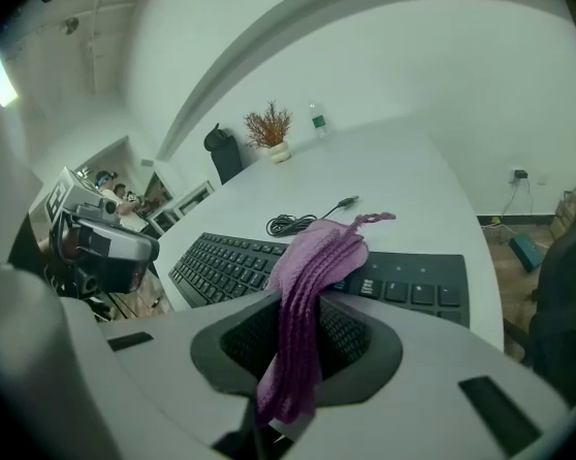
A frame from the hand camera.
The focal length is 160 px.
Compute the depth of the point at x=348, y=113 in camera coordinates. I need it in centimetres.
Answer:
66.2 centimetres
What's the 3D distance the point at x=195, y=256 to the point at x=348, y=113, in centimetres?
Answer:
91.4 centimetres
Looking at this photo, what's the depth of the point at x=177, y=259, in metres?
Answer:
0.347 metres
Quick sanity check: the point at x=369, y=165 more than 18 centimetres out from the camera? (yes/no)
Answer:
Yes
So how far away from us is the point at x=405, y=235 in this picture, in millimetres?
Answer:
141 millimetres
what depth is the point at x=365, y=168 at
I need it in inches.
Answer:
11.3 inches
